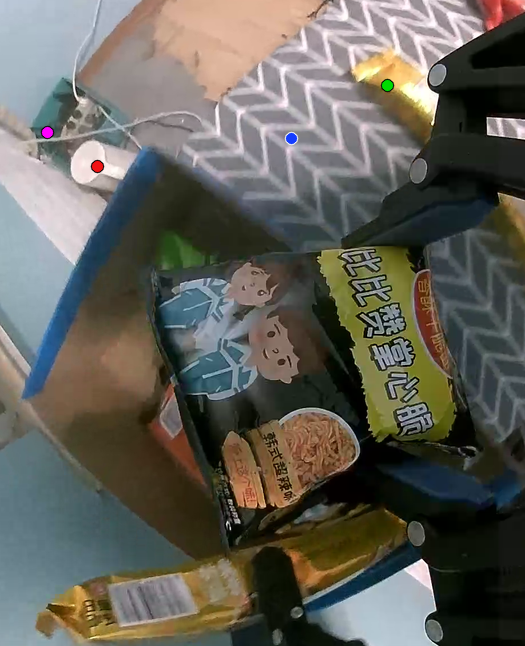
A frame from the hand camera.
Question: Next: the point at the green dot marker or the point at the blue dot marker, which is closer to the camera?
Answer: Closer: the point at the green dot marker

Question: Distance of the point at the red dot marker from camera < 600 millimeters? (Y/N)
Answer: N

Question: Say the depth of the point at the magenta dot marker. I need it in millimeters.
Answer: 941 millimeters, roughly.

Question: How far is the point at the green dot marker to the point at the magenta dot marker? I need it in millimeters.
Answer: approx 1225 millimeters

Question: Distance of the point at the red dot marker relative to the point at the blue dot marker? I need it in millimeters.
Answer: It's about 734 millimeters.

